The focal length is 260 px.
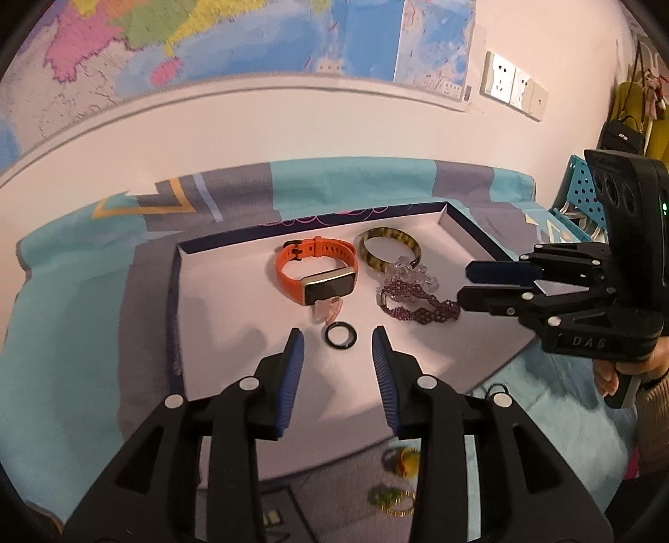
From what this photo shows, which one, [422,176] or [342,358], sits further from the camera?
[422,176]

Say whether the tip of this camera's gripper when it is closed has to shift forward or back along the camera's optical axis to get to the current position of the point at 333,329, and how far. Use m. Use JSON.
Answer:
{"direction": "forward", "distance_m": 0.049}

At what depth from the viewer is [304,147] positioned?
0.963ft

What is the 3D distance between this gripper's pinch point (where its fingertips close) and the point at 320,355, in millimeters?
41

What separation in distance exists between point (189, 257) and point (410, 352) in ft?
0.637

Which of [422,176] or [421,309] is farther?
[422,176]

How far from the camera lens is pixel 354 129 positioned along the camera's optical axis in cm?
30.0

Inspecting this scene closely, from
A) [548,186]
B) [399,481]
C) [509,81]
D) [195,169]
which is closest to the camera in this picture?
[399,481]

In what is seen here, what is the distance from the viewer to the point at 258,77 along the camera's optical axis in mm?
214

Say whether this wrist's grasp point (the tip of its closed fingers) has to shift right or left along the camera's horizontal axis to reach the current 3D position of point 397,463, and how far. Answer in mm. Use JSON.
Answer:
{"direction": "right", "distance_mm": 34}

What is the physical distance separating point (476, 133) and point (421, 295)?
1.186 feet

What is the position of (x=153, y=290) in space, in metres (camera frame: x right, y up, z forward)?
(-0.159, -0.018, 0.182)

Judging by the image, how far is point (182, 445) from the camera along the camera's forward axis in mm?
49

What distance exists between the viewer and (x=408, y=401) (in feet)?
0.234

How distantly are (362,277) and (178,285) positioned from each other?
151 millimetres

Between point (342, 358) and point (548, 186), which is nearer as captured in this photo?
point (342, 358)

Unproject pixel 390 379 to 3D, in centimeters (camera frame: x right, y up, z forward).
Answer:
(1.9, -3.9, 8.5)

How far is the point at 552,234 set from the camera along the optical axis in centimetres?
34.5

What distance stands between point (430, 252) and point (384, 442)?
0.629ft

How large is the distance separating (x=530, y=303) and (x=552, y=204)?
0.894 meters

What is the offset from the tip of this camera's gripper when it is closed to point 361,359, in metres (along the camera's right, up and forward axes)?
(0.017, -0.025, 0.034)

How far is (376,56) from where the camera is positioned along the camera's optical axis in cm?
23.5

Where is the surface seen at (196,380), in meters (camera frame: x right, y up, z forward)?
(-0.090, -0.071, 0.137)

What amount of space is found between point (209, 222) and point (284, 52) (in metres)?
0.221

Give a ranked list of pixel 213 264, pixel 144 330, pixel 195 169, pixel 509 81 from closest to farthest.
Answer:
1. pixel 144 330
2. pixel 213 264
3. pixel 195 169
4. pixel 509 81

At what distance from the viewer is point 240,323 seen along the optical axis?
0.174m

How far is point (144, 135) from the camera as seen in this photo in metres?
0.199
